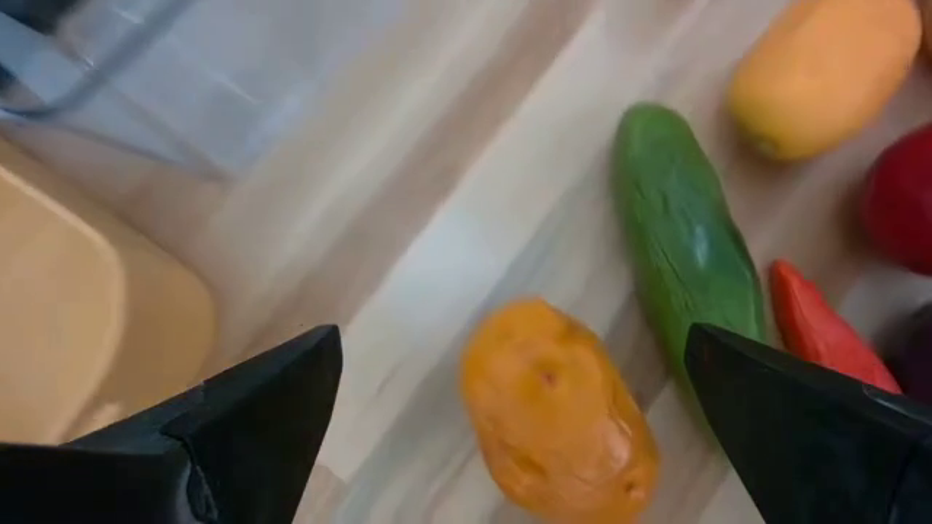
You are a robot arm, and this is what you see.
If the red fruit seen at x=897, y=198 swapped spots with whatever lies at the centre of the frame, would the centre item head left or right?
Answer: right
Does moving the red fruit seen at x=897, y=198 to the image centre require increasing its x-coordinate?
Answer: no
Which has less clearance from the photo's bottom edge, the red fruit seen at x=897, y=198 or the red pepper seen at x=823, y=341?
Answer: the red pepper
